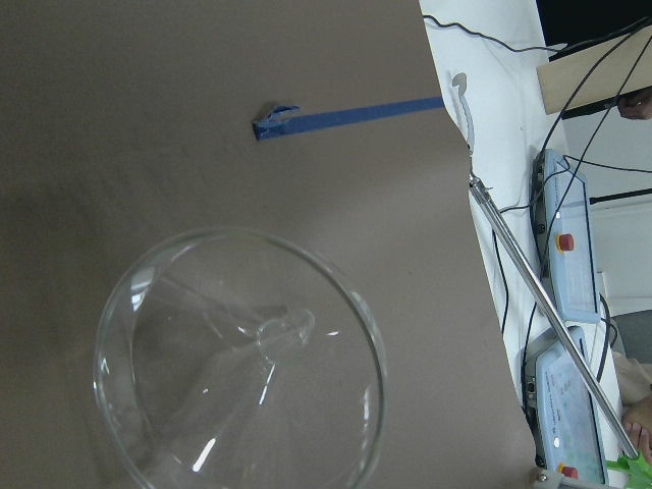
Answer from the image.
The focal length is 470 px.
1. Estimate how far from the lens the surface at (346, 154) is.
approximately 31.8 centimetres
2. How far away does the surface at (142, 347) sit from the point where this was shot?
approximately 20.6 centimetres
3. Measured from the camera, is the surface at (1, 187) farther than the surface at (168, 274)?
no
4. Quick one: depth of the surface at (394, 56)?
approximately 37.4 centimetres
